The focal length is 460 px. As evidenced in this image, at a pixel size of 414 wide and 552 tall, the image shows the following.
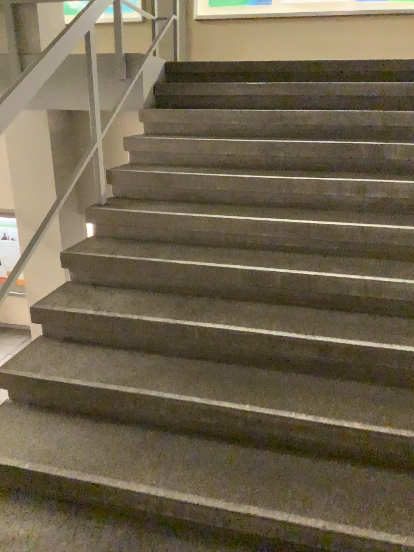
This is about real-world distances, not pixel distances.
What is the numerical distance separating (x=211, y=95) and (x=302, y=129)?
73cm

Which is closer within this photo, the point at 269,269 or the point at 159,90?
the point at 269,269

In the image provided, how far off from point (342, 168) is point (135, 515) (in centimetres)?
202

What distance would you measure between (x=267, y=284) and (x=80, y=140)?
2264 mm

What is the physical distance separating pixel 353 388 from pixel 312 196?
3.59 ft

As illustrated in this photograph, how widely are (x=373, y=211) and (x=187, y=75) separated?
1802 millimetres

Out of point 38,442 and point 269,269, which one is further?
point 269,269

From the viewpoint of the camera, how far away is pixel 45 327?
2.09m

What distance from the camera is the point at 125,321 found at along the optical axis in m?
1.95

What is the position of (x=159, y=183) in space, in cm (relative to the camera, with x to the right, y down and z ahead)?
(-27, -50, 261)

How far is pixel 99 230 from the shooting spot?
2473 mm

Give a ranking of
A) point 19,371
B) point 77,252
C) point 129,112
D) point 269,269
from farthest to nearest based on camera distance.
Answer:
point 129,112 → point 77,252 → point 269,269 → point 19,371

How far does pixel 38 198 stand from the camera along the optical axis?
347 cm

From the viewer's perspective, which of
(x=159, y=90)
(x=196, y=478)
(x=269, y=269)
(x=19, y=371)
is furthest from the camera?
(x=159, y=90)

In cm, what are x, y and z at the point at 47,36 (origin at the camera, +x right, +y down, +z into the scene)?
(-110, -162, 315)

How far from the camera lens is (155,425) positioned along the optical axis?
5.73ft

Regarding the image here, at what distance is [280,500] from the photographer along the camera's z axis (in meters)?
1.43

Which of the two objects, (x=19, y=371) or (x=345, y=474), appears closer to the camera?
(x=345, y=474)

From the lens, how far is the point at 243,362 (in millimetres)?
1887

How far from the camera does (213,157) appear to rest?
2.73 meters

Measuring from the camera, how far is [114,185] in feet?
8.77

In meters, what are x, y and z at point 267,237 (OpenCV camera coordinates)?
(0.31, -0.16, 2.27)

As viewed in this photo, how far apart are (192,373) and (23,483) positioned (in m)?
0.71
